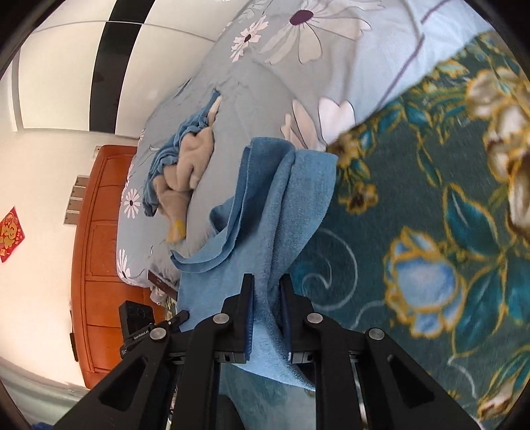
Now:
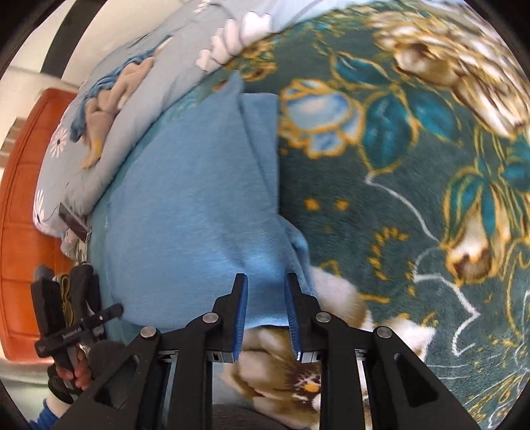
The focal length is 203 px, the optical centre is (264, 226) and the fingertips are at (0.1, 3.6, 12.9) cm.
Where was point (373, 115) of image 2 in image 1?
[472, 299]
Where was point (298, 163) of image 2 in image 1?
[401, 338]
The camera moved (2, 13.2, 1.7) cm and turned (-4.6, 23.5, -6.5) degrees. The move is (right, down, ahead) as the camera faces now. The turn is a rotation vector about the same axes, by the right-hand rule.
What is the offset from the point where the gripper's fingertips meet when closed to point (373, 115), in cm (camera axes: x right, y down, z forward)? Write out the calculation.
Match in image 1: (472, 299)
Lens distortion: too large to triangulate
Depth ≈ 11.0 cm
Right of the camera ≈ 7.5 cm
Down from the camera ≈ -7.6 cm
From the fingertips = (right, down, depth) - fingertips = (7.5, -7.6, 11.0) - (0.1, 3.6, 12.9) = (7.4, -11.2, -1.9) cm
Between the fingers? no
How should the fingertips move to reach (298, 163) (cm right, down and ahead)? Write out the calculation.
Match in image 1: (401, 338)
Lens distortion: too large to triangulate
Depth ≈ 13.7 cm
Right of the camera ≈ 2.4 cm
Down from the camera ≈ -4.4 cm
From the fingertips = (right, down, depth) - fingertips = (2.4, -4.4, 13.7) - (0.1, 3.6, 12.9) = (2.3, -8.0, 0.8) cm
Between the fingers? no
